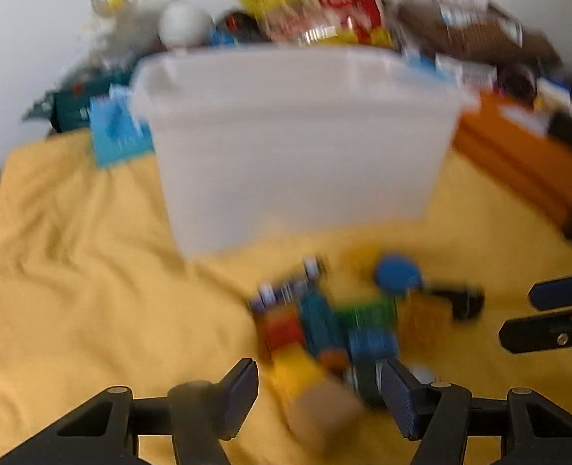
the red block seen at (282, 333)–the yellow cloth seen at (71, 239) distance: 23.4 centimeters
the orange box seen at (533, 154)–the blue round cap seen at (396, 273) distance: 27.1 centimeters
the tan block seen at (327, 413)–the green block seen at (367, 313) distance: 7.9 centimeters
pixel (471, 203)–the large translucent white bin seen at (300, 139) distance: 23.8 centimeters
pixel (128, 179)–pixel (391, 256) distance: 29.5 centimeters
pixel (119, 364)–pixel (335, 199) distance: 20.7 centimeters
pixel (312, 331) camera depth: 23.0 centimeters
pixel (335, 199) distance from lens: 30.4 centimeters
